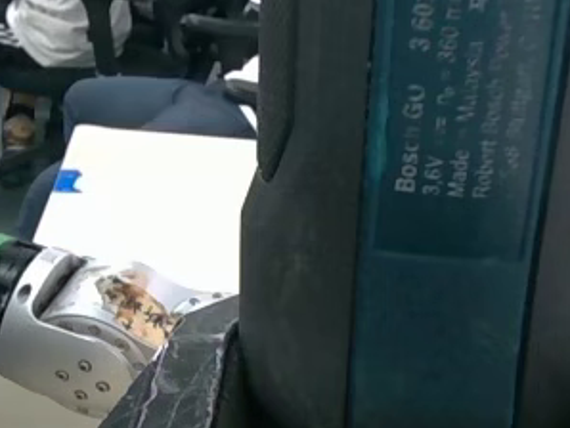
From the look of it, the spot at pixel [64, 316] is 31.5 cm from the camera.
From the look of it, the spot at pixel [136, 299] is 32.5 cm from the camera.
From the look of it, the spot at pixel [513, 310] is 6.2 cm from the camera.
From the look of it, the spot at pixel [551, 386] is 6.6 cm from the camera.
From the look of it, the spot at pixel [534, 369] is 6.5 cm from the camera.
From the look of it, the spot at pixel [131, 239] is 53.1 cm from the camera.
Taking depth into account, the spot at pixel [48, 375] and the spot at pixel [534, 369] are 28.9 cm apart.
